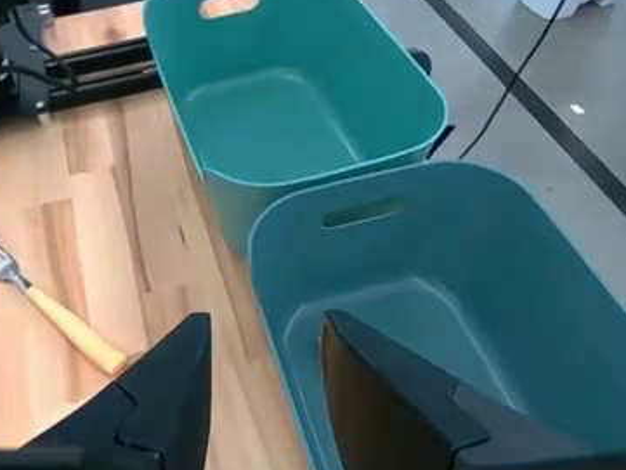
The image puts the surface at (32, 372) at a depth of 0.398m.
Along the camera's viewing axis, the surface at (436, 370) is 0.084m out.
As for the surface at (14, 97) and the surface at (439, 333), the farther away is the surface at (14, 97).
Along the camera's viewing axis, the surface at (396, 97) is 0.486m out.
